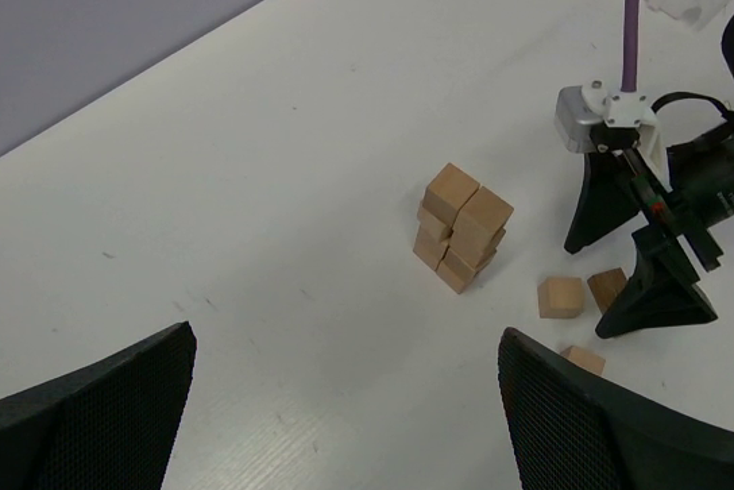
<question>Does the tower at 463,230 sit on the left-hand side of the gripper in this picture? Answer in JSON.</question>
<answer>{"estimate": false}</answer>
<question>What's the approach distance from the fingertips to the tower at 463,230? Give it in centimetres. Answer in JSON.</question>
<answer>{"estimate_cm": 20.0}</answer>
